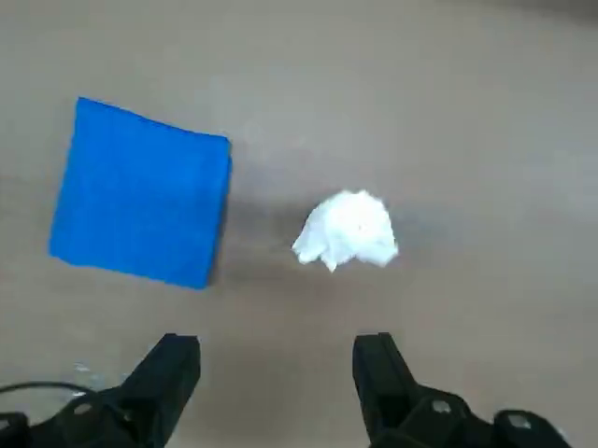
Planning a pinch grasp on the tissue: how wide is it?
about 11.4 centimetres
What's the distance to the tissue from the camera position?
about 43.2 centimetres
